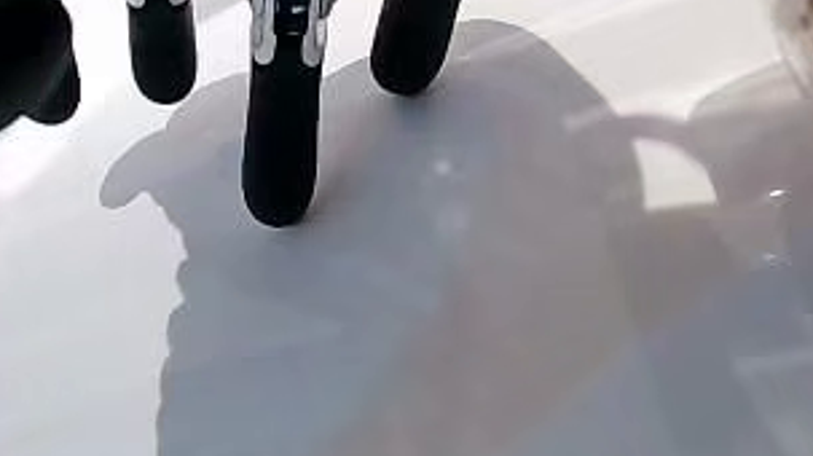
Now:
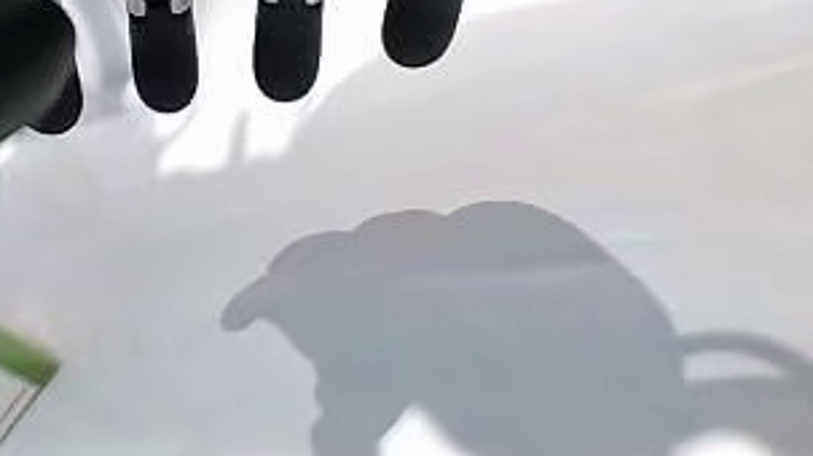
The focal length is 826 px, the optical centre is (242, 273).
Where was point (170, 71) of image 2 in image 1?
on the gripper
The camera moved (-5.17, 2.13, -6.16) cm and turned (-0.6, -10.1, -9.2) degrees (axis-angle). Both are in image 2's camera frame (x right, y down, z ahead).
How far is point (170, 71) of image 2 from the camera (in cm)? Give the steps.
Match in image 1: it moves with the camera, so can't triangulate
Estimated depth ~ 14.4 cm
